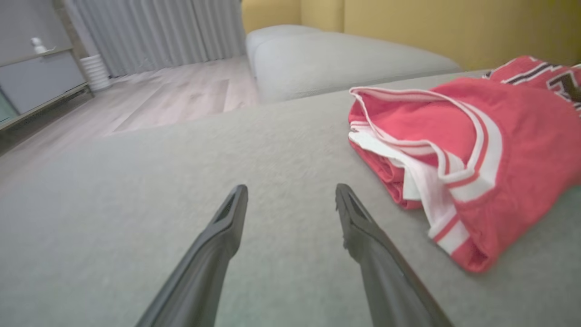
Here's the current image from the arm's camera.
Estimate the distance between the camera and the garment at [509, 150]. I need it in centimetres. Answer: 14.6
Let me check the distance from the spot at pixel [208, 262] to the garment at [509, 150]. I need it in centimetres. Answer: 19.6
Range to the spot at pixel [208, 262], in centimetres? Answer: 6.6
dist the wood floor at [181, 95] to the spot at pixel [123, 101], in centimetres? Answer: 60.9
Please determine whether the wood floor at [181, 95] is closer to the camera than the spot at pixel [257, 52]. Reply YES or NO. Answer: NO.
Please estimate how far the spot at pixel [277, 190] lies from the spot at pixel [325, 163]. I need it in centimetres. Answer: 5.3
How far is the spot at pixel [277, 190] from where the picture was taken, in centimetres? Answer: 19.1
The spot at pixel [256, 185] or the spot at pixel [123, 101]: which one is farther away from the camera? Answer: spot at pixel [123, 101]
